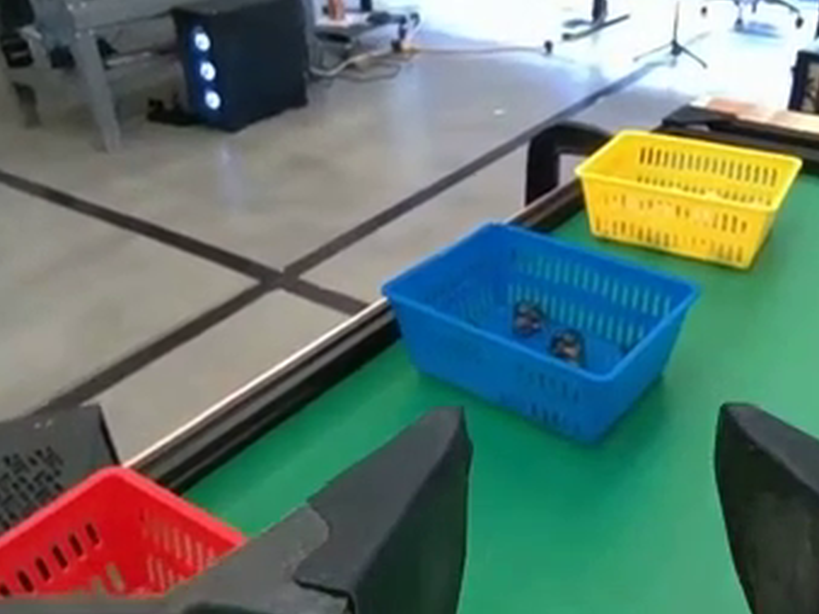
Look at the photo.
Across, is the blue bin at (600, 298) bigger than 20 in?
Nope

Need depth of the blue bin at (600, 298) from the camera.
The depth of the blue bin at (600, 298) is 20.3 in.

